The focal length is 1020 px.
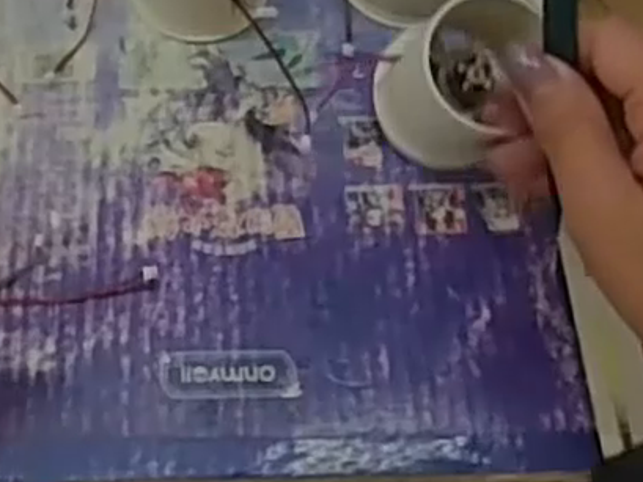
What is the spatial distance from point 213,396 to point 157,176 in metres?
0.087

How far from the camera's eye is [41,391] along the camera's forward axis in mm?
345

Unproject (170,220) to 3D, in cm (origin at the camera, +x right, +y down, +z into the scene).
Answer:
(-5.6, -0.7, 37.5)

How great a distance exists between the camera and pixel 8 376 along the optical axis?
0.346 meters

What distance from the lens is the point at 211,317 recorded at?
0.362 metres

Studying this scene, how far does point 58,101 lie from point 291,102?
92mm

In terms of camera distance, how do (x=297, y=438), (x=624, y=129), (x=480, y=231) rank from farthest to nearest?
(x=480, y=231) → (x=297, y=438) → (x=624, y=129)

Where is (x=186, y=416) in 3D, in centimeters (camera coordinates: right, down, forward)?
(-4.6, 5.9, 34.7)

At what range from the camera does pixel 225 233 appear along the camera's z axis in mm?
376

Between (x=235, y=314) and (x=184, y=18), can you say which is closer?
(x=235, y=314)

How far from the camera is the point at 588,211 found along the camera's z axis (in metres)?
0.299

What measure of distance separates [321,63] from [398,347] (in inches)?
4.80

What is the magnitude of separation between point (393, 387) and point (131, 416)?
9.0 centimetres

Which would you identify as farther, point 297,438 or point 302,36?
point 302,36

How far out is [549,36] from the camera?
0.315 m

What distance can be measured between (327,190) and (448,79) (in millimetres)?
61

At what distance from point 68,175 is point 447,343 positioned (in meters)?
0.152

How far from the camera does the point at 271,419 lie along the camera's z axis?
0.349m

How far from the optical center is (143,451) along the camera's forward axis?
1.111ft

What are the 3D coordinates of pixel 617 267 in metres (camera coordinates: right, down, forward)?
(0.082, 0.007, 0.296)

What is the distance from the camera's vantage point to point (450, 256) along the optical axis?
38.2cm

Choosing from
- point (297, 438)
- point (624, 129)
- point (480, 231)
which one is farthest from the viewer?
point (480, 231)

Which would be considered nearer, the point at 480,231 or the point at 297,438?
the point at 297,438
